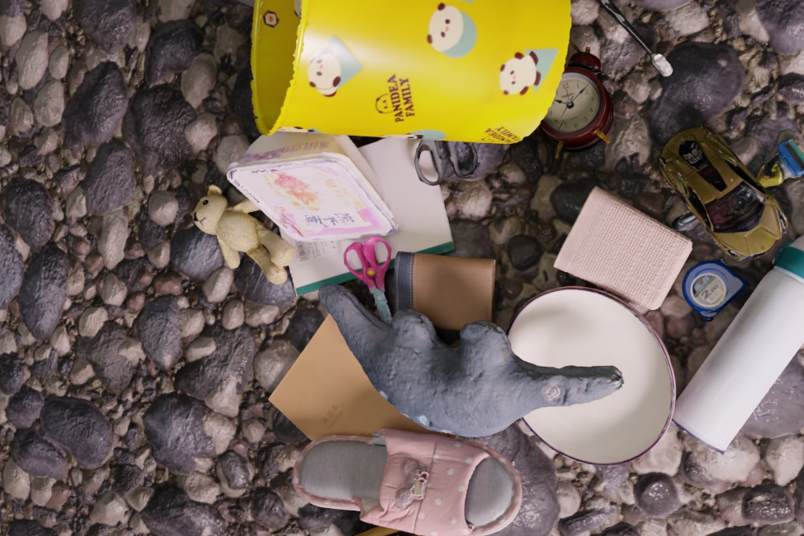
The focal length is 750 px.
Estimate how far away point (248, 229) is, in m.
0.873
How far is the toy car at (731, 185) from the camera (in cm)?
74.4
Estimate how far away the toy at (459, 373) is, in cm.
80.2
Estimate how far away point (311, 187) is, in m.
0.788
